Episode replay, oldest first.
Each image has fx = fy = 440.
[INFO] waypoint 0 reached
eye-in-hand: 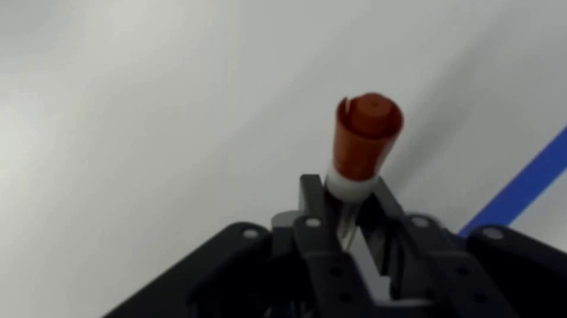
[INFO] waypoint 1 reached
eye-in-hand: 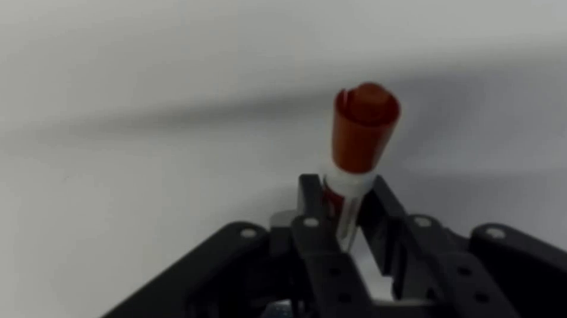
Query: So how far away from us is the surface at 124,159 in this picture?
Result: 18.9 cm
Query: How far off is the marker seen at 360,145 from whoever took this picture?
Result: 14.0 cm
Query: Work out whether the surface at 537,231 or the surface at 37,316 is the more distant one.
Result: The surface at 537,231
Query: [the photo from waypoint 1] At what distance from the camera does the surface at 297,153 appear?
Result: 20.2 cm
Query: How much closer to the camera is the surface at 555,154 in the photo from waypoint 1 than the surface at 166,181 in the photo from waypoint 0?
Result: 6.7 cm
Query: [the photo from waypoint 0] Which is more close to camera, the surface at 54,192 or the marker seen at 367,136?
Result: The marker seen at 367,136
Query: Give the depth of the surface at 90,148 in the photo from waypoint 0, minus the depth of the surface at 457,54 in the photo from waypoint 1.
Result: 8.4 cm
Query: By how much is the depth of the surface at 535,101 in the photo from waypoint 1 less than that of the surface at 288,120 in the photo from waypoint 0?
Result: 8.7 cm
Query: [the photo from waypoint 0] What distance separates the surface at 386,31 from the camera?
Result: 30.3 cm
